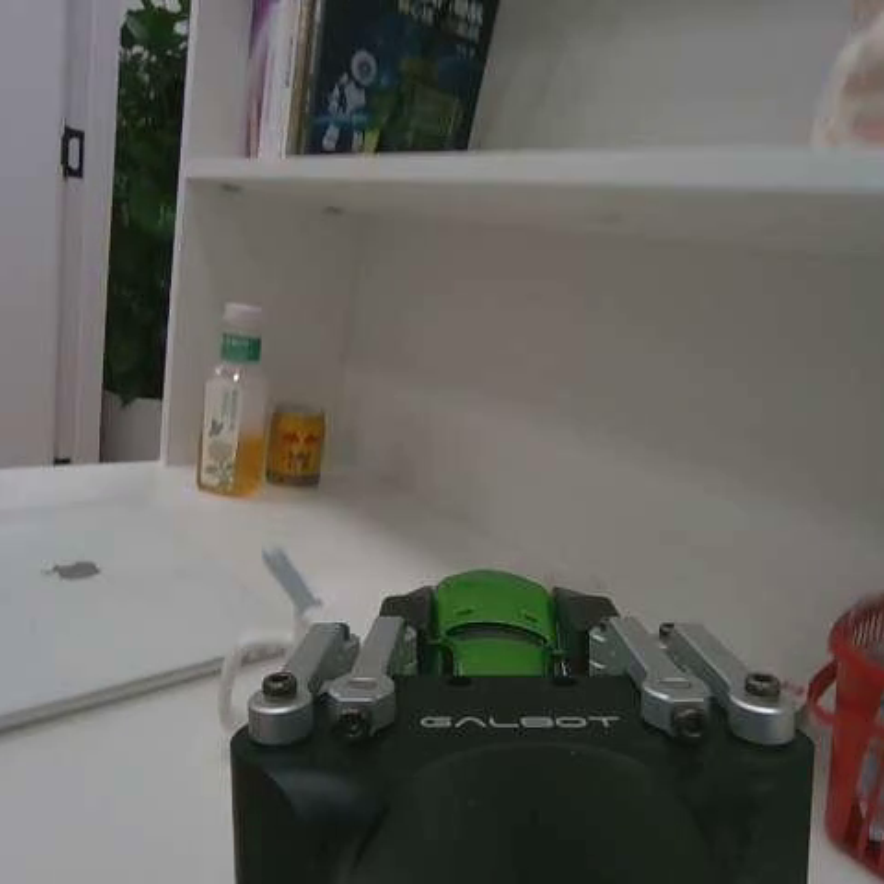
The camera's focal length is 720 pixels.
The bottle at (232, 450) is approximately 6 centimetres in width.
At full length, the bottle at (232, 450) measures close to 20 centimetres.
